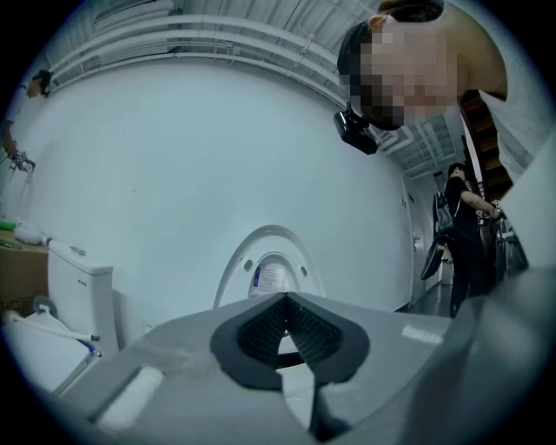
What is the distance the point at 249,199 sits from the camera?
612 millimetres

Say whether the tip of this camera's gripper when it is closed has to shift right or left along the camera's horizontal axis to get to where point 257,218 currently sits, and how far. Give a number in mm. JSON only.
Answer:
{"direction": "left", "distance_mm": 117}

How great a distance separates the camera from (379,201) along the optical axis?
1130 millimetres

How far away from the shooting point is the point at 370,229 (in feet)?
3.162

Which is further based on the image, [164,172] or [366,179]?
[366,179]

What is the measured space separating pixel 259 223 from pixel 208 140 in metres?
0.540

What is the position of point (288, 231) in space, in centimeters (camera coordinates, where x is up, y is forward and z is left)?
(-2.7, 58.8, -3.6)

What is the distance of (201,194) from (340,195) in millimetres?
869

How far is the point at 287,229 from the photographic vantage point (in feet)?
1.920

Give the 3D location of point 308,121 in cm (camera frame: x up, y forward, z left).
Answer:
(90.9, 94.7, -24.3)

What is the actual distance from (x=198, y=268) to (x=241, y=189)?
1.320ft

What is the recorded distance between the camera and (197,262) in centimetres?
47.1

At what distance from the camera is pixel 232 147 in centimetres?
63.0

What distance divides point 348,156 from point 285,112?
0.684 metres

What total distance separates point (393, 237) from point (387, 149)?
136.1 cm

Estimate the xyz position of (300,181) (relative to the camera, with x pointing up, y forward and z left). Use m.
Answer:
(0.268, 0.758, -0.116)

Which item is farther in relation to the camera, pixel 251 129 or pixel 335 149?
pixel 335 149

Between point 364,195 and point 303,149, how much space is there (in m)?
0.661

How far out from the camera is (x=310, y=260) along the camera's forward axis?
0.555 meters

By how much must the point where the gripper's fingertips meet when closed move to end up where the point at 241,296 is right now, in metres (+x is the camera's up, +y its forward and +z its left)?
(-0.170, 0.264, 0.133)

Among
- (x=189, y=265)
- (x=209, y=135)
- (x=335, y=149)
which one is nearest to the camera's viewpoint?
(x=189, y=265)

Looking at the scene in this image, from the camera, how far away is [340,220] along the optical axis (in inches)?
32.54

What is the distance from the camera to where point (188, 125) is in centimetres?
55.1

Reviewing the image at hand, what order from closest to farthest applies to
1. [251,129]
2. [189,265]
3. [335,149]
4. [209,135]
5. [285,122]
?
[189,265] < [209,135] < [251,129] < [285,122] < [335,149]

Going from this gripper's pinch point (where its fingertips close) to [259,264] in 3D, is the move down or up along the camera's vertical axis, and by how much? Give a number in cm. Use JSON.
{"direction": "down", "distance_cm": 10.2}

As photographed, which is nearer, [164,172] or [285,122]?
[164,172]

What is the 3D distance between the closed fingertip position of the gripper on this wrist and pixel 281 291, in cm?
44.2
